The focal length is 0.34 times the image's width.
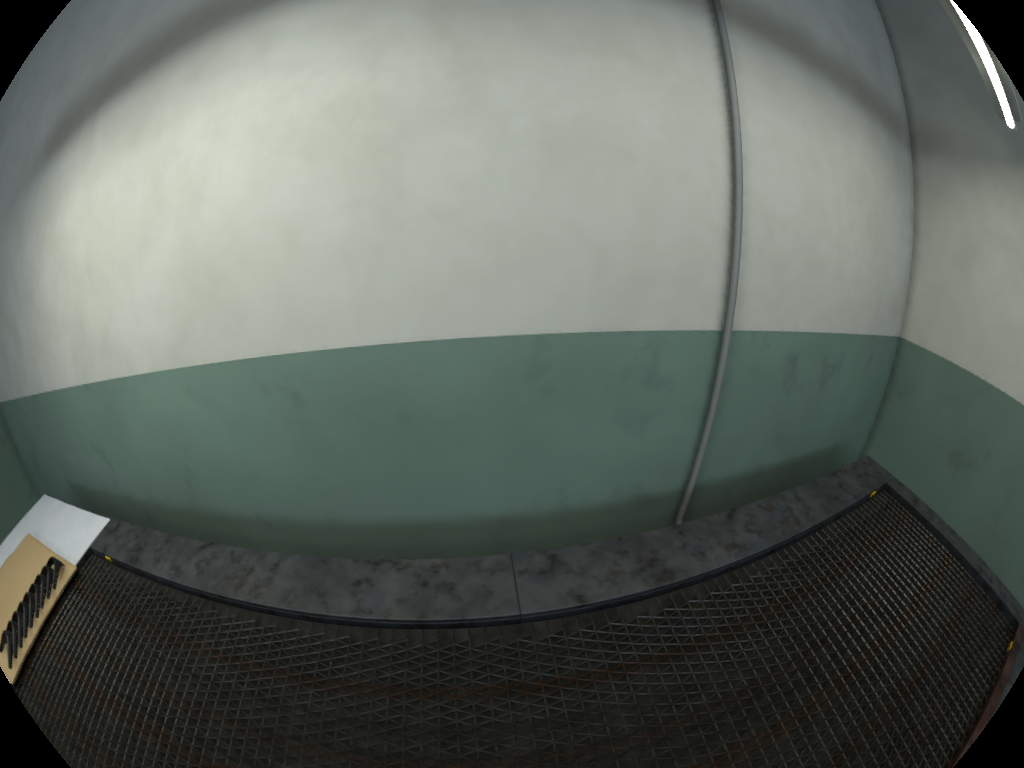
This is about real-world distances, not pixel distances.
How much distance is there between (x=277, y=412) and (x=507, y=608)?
1.862ft

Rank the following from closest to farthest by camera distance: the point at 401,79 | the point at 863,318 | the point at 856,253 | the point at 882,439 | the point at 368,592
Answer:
1. the point at 401,79
2. the point at 368,592
3. the point at 856,253
4. the point at 863,318
5. the point at 882,439

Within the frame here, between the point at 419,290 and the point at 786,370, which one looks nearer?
the point at 419,290

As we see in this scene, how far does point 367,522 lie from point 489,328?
0.535 m

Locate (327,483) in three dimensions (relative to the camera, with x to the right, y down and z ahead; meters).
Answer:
(-0.405, 0.218, 0.681)

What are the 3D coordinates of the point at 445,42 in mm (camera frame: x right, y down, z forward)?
(-110, -564, 380)

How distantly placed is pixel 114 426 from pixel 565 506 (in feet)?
4.299

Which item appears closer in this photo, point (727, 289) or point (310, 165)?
point (310, 165)

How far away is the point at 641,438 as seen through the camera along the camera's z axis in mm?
726

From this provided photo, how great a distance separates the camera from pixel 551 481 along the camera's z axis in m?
0.741

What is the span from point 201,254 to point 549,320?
68.8 cm

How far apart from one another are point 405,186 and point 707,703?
91.1cm

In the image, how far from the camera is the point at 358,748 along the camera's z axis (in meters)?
0.261

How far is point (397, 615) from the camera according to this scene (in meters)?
0.464

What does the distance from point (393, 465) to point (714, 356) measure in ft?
2.335

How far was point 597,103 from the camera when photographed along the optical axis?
452mm

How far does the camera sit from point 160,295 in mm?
463

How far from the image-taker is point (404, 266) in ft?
1.752

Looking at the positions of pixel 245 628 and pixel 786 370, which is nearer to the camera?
pixel 245 628

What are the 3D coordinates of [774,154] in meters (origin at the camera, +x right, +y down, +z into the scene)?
(0.568, -0.497, 0.497)

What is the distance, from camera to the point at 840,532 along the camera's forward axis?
0.519 meters

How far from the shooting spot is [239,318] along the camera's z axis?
52.0cm

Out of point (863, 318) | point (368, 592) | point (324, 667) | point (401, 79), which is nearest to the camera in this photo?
point (324, 667)
